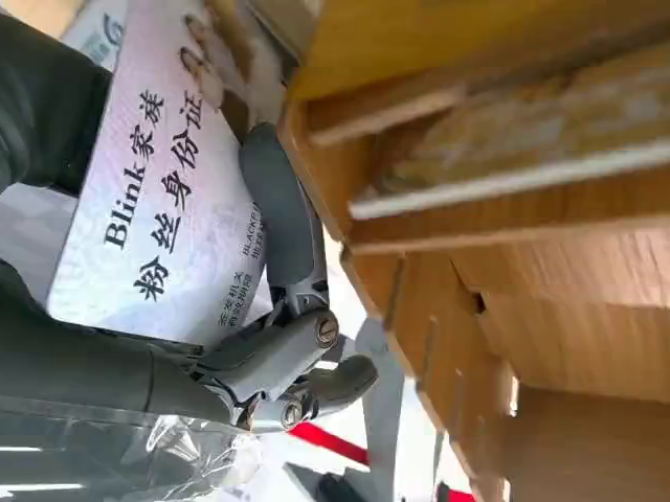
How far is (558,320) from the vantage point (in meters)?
0.156

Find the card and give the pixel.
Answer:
(168, 199)

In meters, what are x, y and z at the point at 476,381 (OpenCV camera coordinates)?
(0.051, 0.047, 0.167)

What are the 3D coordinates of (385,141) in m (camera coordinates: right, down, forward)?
(0.012, -0.027, 0.114)

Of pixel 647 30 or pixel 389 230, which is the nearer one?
pixel 647 30

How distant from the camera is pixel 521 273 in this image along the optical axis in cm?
14.0

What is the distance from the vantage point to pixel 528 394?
0.600 ft

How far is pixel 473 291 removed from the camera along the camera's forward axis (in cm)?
16.2

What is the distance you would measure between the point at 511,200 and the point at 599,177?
15mm

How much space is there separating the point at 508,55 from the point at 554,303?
0.335 feet

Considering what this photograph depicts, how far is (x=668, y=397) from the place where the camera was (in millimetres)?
157

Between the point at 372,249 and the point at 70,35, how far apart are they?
0.126 m

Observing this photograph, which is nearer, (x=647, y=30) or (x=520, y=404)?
(x=647, y=30)

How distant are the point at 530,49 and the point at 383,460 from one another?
1.224 m

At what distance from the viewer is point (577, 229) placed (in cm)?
8.1

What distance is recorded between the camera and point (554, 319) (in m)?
0.157

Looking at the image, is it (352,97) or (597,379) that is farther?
(597,379)

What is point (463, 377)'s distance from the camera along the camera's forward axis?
0.159 metres
